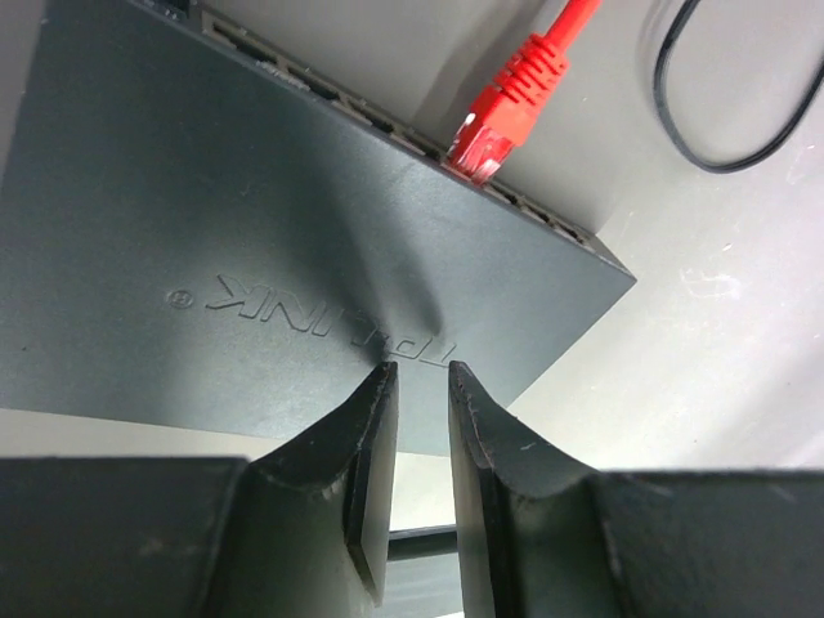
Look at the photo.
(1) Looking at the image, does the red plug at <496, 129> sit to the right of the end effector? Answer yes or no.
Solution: Yes
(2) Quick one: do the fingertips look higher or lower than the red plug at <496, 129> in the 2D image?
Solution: In the 2D image, the fingertips appear lower than the red plug at <496, 129>.
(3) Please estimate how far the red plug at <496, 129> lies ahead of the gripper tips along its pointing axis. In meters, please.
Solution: 0.029 m in the pointing direction.
